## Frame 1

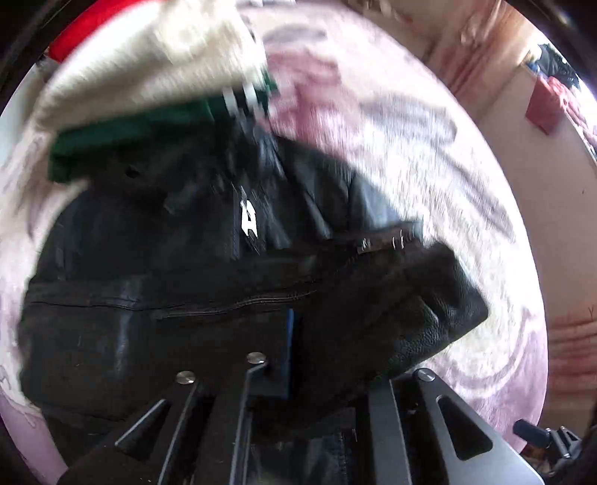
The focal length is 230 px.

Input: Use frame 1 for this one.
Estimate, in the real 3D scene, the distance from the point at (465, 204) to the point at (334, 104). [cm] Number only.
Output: 22.0
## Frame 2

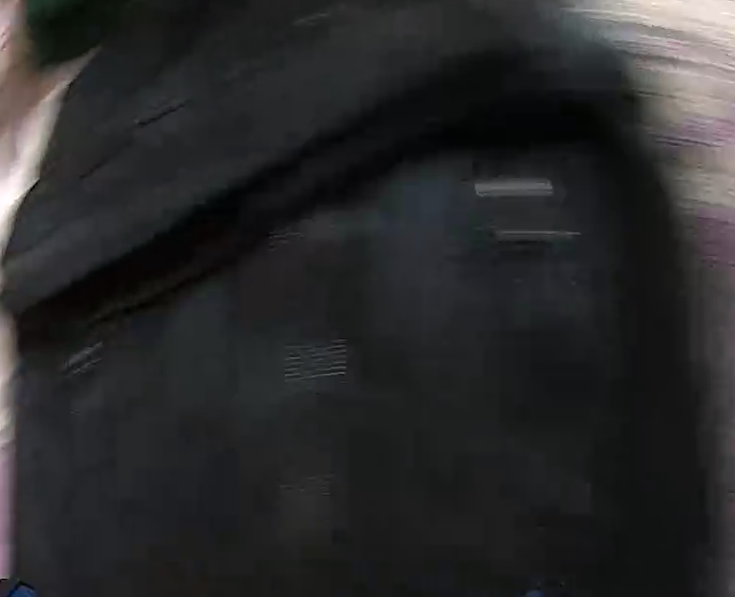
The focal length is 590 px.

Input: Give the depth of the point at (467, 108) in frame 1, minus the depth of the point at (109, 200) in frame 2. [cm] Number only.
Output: 47.7
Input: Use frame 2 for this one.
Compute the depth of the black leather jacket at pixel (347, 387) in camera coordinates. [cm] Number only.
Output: 18.7
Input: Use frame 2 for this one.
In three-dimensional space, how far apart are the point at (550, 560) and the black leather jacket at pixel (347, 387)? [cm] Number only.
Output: 8.3
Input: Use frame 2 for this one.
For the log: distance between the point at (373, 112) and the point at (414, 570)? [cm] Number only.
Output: 15.7
